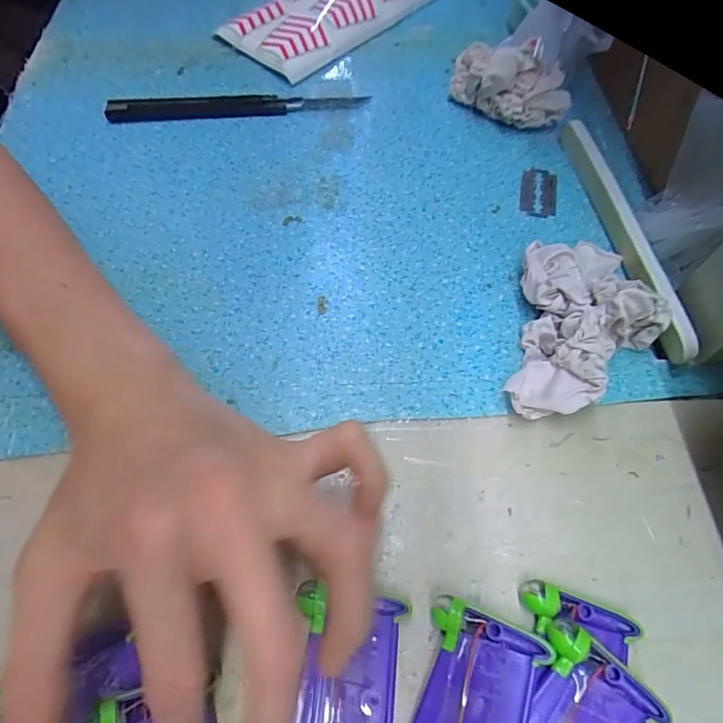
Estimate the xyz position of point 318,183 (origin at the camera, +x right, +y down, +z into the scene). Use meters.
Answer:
(-0.027, -0.113, 0.291)

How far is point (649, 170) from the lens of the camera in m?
0.290

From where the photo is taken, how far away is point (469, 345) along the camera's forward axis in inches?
9.44

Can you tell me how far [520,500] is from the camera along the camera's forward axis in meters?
0.205

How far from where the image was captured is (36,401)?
0.224 meters

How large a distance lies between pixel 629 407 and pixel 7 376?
12.09 inches

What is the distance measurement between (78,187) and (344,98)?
0.187 meters

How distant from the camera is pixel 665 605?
0.186m

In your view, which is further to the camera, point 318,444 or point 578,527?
point 578,527

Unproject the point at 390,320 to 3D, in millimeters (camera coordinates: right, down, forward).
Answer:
(16, -22, 247)

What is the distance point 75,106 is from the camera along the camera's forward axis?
1.074 ft

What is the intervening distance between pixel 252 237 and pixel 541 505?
21.1 cm

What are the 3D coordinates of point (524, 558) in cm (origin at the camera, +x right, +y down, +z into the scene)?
(6.9, 8.3, 19.4)

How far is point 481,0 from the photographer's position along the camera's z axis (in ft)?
1.270

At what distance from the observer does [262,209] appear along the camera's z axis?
28.1cm

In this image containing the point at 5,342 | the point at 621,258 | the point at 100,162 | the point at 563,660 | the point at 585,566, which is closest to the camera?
the point at 563,660

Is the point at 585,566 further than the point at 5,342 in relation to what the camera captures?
No

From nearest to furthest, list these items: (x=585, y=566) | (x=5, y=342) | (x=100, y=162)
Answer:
1. (x=585, y=566)
2. (x=5, y=342)
3. (x=100, y=162)

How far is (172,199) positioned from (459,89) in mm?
206

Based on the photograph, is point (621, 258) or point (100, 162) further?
point (100, 162)

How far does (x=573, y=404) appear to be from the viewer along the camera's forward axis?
209 mm

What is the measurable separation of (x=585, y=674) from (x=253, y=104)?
1.200ft

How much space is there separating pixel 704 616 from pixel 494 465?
0.097m
